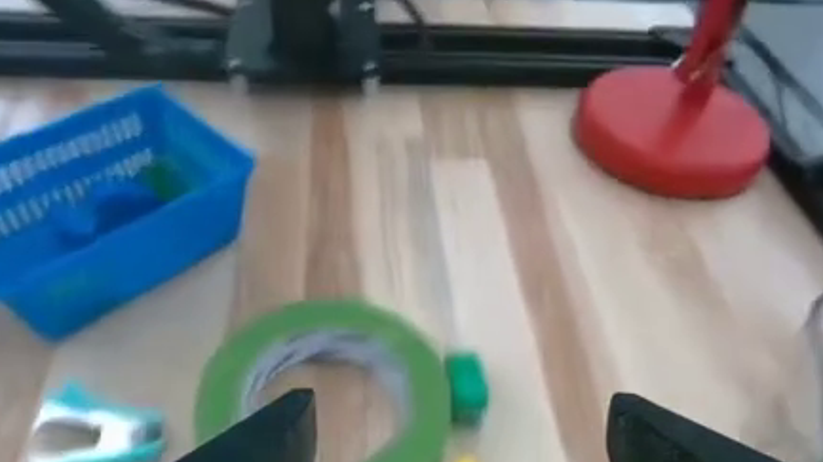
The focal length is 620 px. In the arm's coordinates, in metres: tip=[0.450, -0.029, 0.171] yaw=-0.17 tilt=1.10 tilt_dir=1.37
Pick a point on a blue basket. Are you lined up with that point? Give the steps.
Blue basket: pixel (84, 200)
Where the gripper would land, going straight down: below the picture
Gap right in the picture ≈ -0.207 m
Gap up in the picture ≈ 0.257 m
Picture right, in the arm's axes = (cos(yaw), sin(yaw)) = (cos(-0.17), sin(-0.17)) = (0.986, -0.169)
Picture up, in the arm's axes = (-sin(yaw), cos(yaw)) = (0.169, 0.986)
Move = gap right * picture right + gap up * picture up = -0.207 * (0.986, -0.169) + 0.257 * (0.169, 0.986) = (-0.161, 0.288) m
New position = tip + move = (0.450, -0.029) + (-0.161, 0.288) = (0.289, 0.259) m
Length of the move = sqrt((-0.161)^2 + 0.288^2) = 0.330 m
Lined up (within 0.02 m)? 0.330 >= 0.02, so no
